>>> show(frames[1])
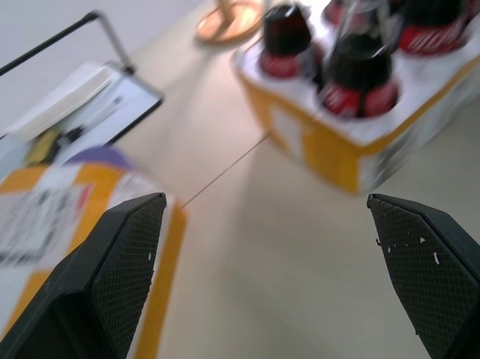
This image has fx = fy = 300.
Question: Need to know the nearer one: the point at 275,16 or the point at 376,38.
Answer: The point at 376,38 sits closer.

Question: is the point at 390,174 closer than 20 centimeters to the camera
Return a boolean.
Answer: false

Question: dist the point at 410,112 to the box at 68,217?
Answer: 27.9 centimeters

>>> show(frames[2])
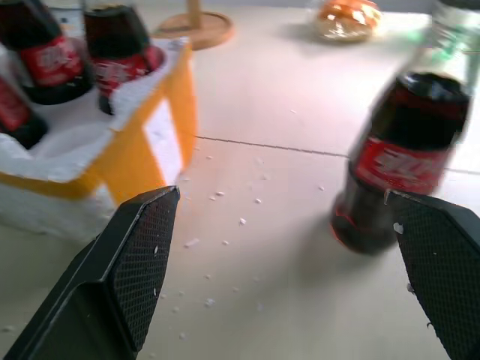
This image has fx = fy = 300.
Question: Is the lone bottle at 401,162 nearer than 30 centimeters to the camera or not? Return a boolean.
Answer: true

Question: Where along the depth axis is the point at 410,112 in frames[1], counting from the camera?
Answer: The depth is 20.9 centimeters.

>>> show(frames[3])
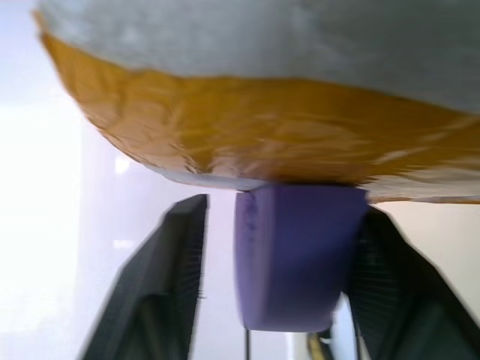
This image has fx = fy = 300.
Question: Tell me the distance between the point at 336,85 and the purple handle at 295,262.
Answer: About 4.8 centimeters, straight-line.

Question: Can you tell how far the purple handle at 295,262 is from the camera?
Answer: 7.5 centimeters, roughly.

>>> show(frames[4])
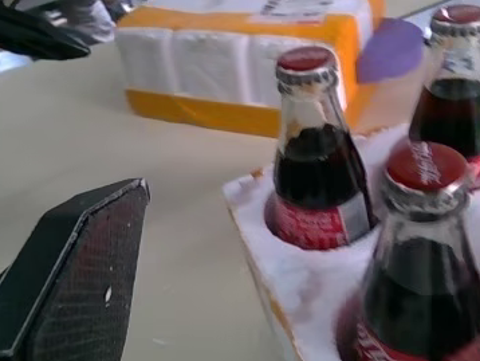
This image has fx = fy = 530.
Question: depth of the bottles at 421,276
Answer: 18.0 centimeters.

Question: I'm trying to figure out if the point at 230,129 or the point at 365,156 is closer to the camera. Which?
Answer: the point at 365,156

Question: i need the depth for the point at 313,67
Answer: Roughly 23.3 centimeters from the viewpoint.

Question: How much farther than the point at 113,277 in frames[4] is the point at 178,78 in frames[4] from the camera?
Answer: 44.7 centimeters farther.

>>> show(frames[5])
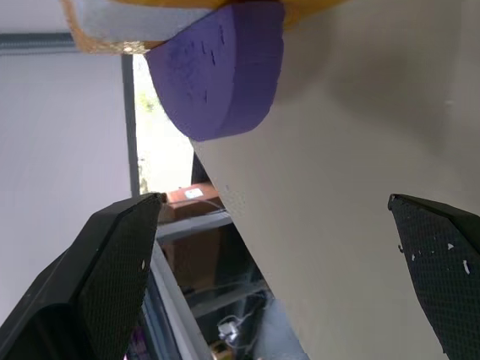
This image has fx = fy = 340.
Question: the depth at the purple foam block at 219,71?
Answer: Around 12.6 centimeters.

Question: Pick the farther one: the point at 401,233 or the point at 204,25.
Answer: Probably the point at 204,25.

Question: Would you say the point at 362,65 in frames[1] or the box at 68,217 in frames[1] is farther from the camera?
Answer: That would be the box at 68,217 in frames[1].

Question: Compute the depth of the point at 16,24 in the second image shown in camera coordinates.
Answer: That's 21.8 centimeters.

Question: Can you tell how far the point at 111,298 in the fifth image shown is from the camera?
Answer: About 6.8 centimeters.

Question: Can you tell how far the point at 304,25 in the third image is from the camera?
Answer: Close to 3.8 centimeters.

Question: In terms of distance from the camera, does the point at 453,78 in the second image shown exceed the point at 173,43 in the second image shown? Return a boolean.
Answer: false

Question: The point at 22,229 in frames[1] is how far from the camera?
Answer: 25.1 centimeters or so.

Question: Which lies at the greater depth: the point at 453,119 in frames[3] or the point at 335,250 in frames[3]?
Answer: My answer is the point at 335,250 in frames[3].

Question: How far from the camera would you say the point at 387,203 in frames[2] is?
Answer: Around 9.8 centimeters.

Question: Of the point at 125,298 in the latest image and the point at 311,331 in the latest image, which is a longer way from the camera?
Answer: My answer is the point at 311,331 in the latest image.

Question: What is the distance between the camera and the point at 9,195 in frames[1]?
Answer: Approximately 28.0 centimeters.

